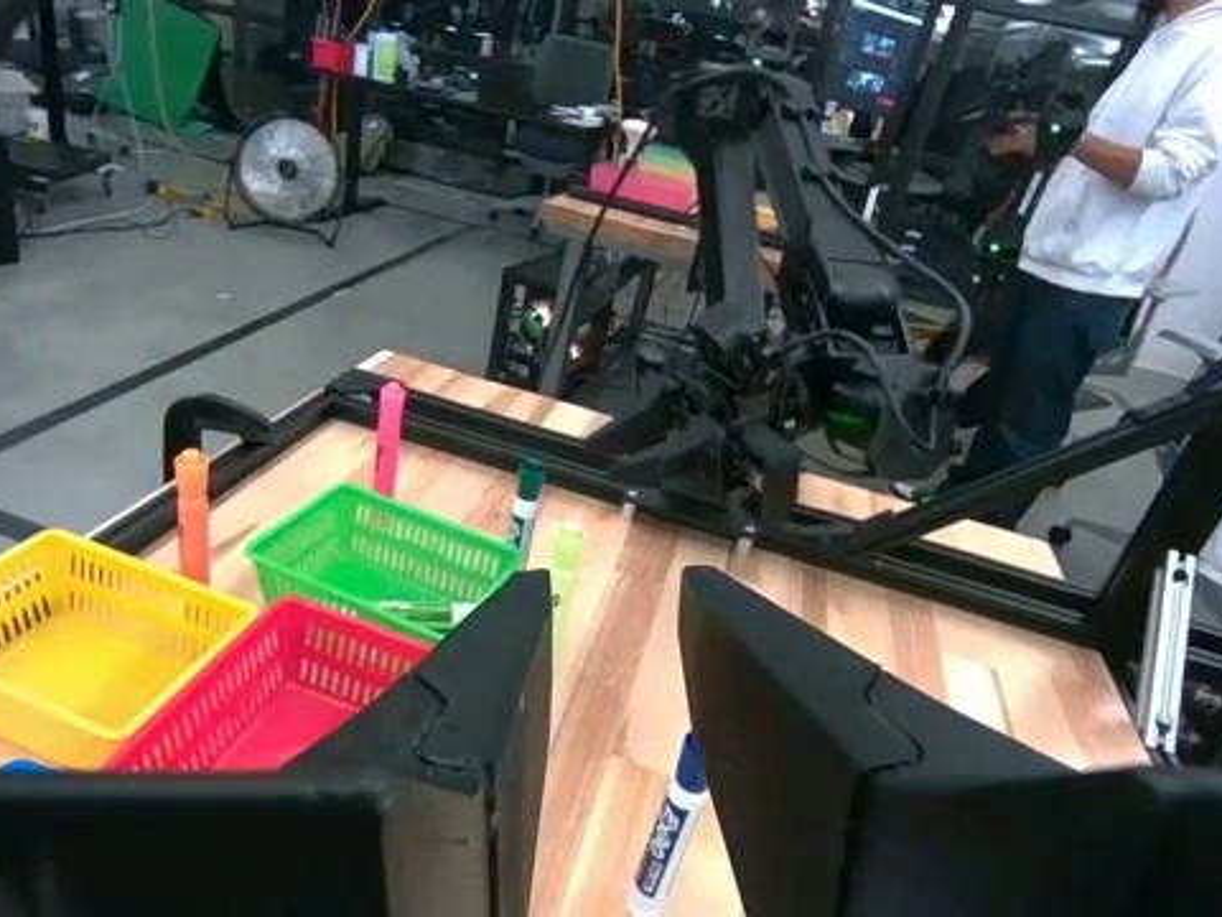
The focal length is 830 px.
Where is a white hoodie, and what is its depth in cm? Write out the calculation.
Pixel: (1106, 227)
Opposite edges: (1095, 109), (1208, 172)
Span in the image = sqrt((1208 - 1095)^2 + (172 - 109)^2) = 129 px
Real span ≈ 25.6 cm
Distance from the camera = focal length * real span / span in the image = 830 * 25.6 / 129 = 164.7 cm
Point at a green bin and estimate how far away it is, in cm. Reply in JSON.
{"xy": [365, 551], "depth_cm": 61.3}
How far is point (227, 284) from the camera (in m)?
3.429
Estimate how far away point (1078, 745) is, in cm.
58.0
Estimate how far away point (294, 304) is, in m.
3.361
